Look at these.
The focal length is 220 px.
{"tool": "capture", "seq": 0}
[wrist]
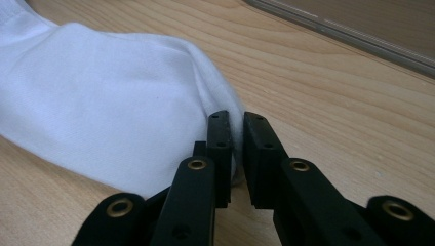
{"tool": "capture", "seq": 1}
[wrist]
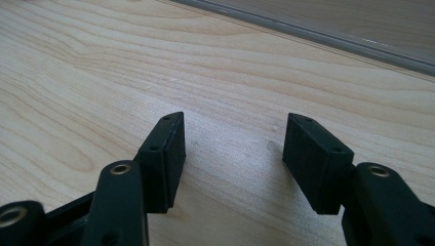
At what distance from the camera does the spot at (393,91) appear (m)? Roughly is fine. 0.13
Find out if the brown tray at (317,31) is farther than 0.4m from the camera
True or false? False
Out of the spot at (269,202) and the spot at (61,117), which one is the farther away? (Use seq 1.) spot at (61,117)
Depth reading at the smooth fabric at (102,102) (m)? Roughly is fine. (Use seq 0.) 0.12
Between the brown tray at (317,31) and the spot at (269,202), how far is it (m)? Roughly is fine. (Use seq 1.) 0.12
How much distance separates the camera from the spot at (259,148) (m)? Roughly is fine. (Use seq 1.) 0.11
